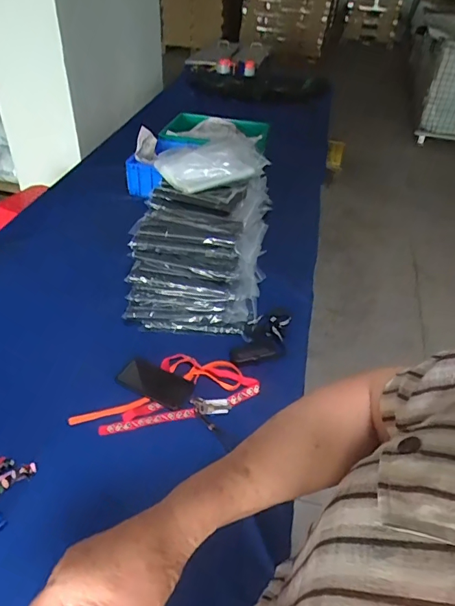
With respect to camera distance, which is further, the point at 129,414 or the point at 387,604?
the point at 129,414

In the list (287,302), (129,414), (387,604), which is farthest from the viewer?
(287,302)

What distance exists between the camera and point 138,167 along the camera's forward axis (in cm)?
167.9

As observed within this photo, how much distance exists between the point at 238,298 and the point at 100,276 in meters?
0.35

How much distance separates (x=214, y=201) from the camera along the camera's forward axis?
1280 millimetres

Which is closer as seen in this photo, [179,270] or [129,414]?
[129,414]

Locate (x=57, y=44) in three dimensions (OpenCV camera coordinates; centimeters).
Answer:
(-79.5, -120.7, 206.8)

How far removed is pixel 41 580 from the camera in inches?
26.37

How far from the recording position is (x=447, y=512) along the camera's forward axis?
0.661 ft

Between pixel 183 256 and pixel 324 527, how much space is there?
0.89 metres

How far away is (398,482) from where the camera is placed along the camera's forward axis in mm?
227

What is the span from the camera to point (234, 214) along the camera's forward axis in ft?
4.06

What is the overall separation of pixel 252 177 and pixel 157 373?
785 millimetres

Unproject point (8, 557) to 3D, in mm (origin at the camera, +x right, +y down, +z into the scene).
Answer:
(-344, 401, 696)

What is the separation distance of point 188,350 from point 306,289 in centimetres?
45.1

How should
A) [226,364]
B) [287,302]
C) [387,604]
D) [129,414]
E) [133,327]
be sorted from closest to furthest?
1. [387,604]
2. [129,414]
3. [226,364]
4. [133,327]
5. [287,302]

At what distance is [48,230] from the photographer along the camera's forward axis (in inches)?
43.10

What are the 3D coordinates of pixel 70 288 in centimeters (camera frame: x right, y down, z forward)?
(-40.5, -3.8, 114.4)

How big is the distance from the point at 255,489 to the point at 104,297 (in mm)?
868

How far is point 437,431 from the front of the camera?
0.790 ft

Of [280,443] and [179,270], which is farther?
[179,270]

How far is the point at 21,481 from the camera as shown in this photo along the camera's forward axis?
80.0 cm

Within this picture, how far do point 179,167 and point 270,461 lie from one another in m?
1.17
